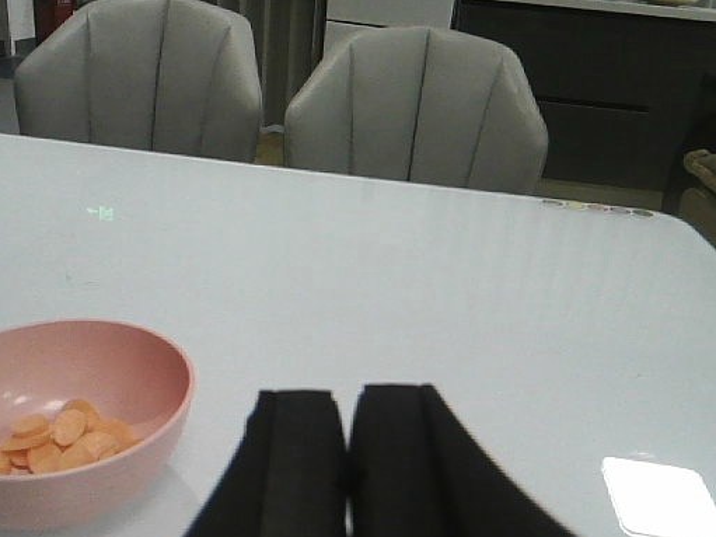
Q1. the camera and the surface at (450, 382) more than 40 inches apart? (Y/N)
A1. N

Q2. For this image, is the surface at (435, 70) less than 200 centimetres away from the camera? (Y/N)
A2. Y

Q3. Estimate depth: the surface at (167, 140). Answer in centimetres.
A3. ~138.1 centimetres

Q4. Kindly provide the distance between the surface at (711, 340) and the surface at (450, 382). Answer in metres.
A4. ~0.251 metres

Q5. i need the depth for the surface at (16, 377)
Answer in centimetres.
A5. ~38.7 centimetres

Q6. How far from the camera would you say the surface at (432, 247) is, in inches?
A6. ~28.0 inches

